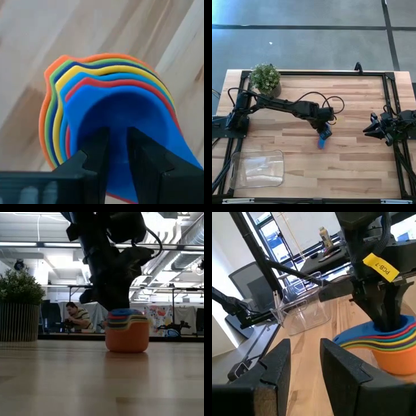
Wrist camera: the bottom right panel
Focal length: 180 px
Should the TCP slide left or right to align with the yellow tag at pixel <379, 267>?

Right.

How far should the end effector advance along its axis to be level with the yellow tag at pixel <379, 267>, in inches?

5.9 inches.

